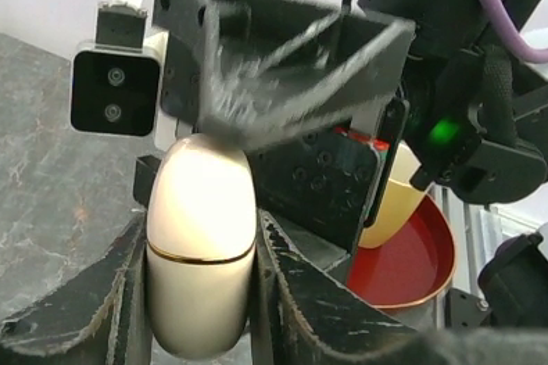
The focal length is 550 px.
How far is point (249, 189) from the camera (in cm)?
12.0
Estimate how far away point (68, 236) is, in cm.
51.9
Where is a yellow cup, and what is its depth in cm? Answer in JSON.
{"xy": [401, 200], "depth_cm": 55.4}
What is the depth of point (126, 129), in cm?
26.7
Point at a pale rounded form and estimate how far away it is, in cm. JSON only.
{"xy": [200, 210], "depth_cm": 11.0}
